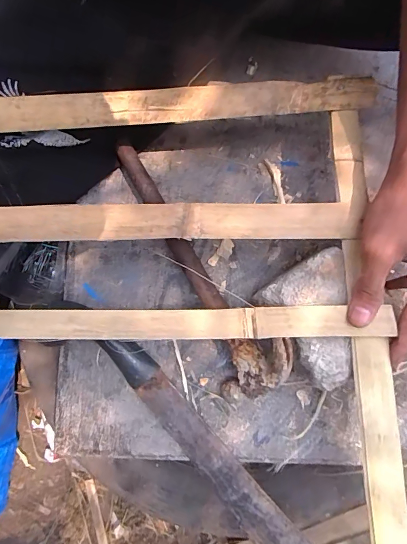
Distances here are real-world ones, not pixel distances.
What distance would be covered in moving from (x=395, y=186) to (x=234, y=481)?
32.2 centimetres

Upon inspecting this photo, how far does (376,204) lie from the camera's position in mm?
330

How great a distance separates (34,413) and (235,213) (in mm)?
547

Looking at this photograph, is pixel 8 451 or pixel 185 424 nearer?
pixel 185 424

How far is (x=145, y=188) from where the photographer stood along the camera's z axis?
16.03 inches

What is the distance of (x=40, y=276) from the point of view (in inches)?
19.14

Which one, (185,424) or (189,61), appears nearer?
(189,61)

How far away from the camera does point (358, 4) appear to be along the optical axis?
321mm

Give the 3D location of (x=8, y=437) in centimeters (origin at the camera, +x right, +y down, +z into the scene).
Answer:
(-32.3, 26.6, 61.9)

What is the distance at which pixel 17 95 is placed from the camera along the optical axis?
0.35m

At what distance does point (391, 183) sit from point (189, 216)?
170mm

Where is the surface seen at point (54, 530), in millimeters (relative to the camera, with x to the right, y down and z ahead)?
(-252, 423, 650)

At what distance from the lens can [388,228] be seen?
0.32 metres

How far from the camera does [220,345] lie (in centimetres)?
42.8

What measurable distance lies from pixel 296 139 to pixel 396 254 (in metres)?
0.20

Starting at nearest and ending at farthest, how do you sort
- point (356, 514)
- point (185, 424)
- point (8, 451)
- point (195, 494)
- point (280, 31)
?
point (280, 31)
point (185, 424)
point (195, 494)
point (356, 514)
point (8, 451)

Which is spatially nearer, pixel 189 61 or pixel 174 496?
pixel 189 61

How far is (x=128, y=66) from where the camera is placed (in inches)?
14.16

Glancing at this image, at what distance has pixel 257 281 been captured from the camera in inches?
17.06

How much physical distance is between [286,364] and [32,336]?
23.5 cm

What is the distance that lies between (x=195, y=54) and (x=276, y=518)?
474mm

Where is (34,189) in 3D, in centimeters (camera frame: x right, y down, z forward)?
(-19.0, -9.5, 39.9)

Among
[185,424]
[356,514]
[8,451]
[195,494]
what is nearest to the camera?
[185,424]
